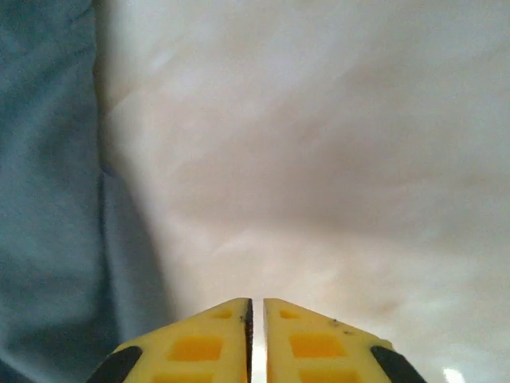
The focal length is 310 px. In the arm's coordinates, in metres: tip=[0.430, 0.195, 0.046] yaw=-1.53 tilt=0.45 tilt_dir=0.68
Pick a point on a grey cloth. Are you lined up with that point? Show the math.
Grey cloth: pixel (82, 290)
Going straight down, the gripper lands at: (279, 275)
Offset right in the image ≈ -0.095 m
Offset up in the image ≈ -0.015 m
Image right, in the arm's axes = (cos(yaw), sin(yaw)) = (cos(-1.53), sin(-1.53)) = (0.041, -0.999)
Image up, in the arm's axes = (-sin(yaw), cos(yaw)) = (0.999, 0.041)
Move = offset right · image right + offset up · image up = -0.095 · (0.041, -0.999) + (-0.015) · (0.999, 0.041) = (-0.019, 0.094) m
Goal = tip + move = (0.430, 0.195) + (-0.019, 0.094) = (0.411, 0.289) m
Length of the move = √((-0.019)² + 0.094²) = 0.096 m
Lined up (within 0.02 m)? 0.096 ≥ 0.02, so no
